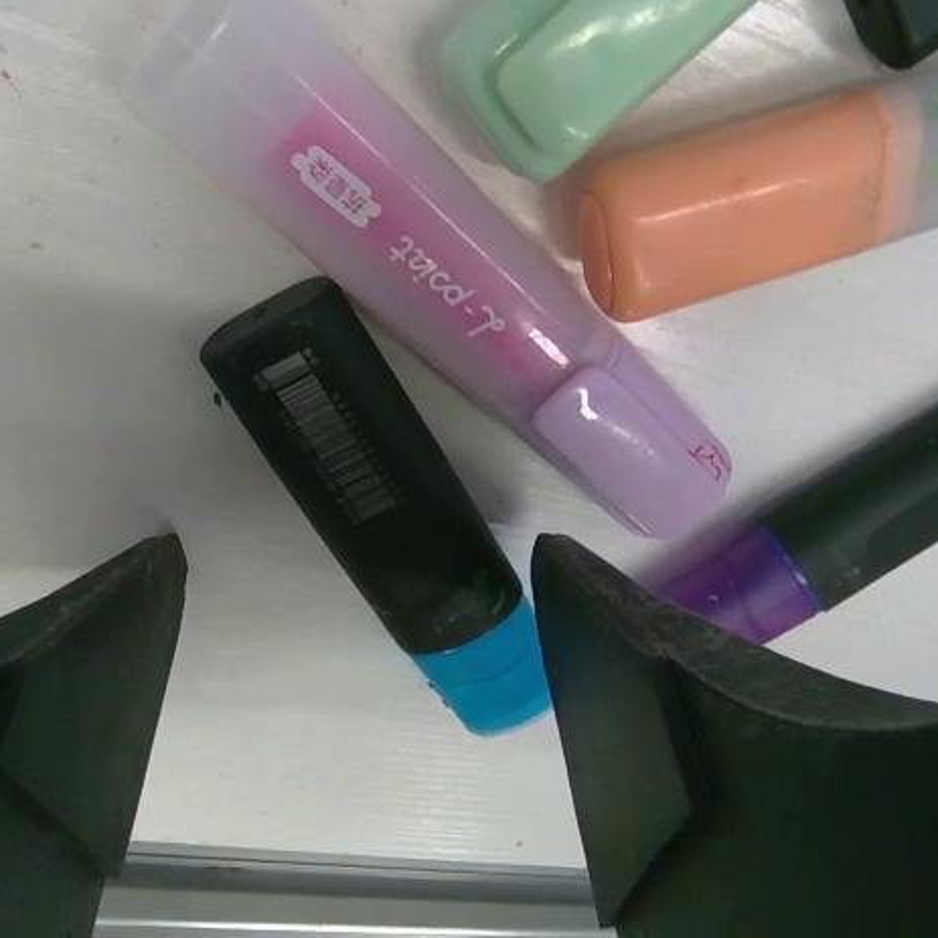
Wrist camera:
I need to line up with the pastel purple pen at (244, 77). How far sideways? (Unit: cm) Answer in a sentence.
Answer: The left-right offset of the pastel purple pen at (244, 77) with respect to the end effector is 1.2 centimeters left.
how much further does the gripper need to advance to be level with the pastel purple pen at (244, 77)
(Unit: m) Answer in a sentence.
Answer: Measured along the approach axis, the fingertips are short of the pastel purple pen at (244, 77) by 0.016 meters.
